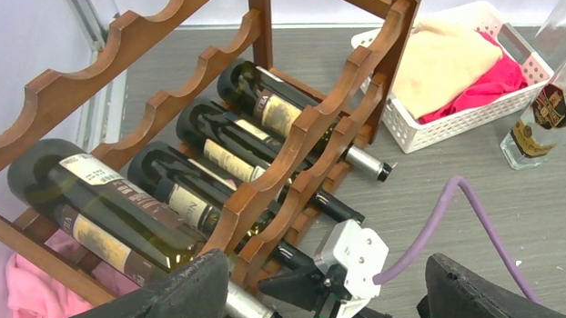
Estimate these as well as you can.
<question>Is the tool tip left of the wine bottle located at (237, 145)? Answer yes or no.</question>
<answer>no</answer>
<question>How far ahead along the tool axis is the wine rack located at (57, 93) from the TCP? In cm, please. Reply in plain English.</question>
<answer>Depth-wise, along the approach, the wine rack located at (57, 93) lies in front of the fingers by 21.3 cm.</answer>
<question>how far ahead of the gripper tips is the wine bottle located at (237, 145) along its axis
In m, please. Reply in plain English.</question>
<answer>Moving straight along its axis, the tool tip reaches the level of the wine bottle located at (237, 145) after 0.328 m.</answer>
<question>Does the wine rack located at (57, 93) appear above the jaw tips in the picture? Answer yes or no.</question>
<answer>Yes.</answer>
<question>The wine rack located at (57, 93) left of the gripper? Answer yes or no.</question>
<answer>yes</answer>
